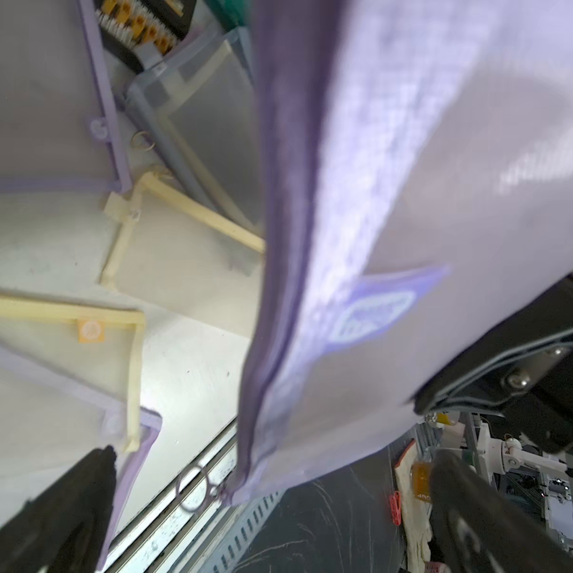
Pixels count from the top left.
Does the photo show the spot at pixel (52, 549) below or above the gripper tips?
The spot at pixel (52, 549) appears below the gripper tips in the photo.
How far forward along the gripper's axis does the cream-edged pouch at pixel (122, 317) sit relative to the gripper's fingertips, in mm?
194 millimetres along the approach axis.
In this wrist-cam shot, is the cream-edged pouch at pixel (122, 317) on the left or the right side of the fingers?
Going by the photo, left.
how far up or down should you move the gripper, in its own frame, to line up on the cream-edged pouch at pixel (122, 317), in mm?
Move the gripper 74 millimetres down.
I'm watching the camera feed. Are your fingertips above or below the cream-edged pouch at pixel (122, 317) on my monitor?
In the picture, the fingertips are below the cream-edged pouch at pixel (122, 317).
